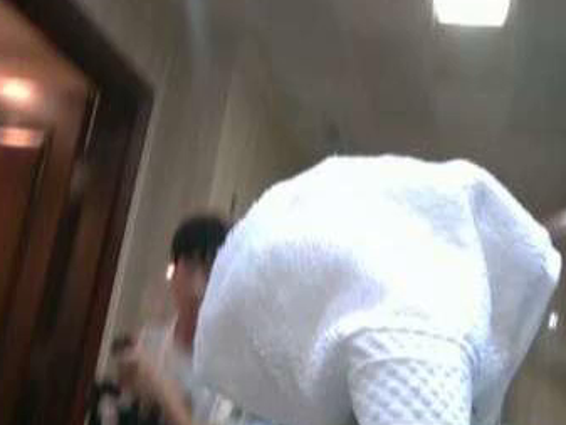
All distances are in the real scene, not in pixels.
The vector from the spot at pixel [130, 407] to the spot at pixel [204, 207] has a length of 0.69 m.
Along the optical axis, the spot at pixel [207, 104] lies beyond the spot at pixel [138, 365] by 0.82 m.
Of the spot at pixel [31, 128] and the spot at pixel [130, 407], nearest the camera position is the spot at pixel [130, 407].
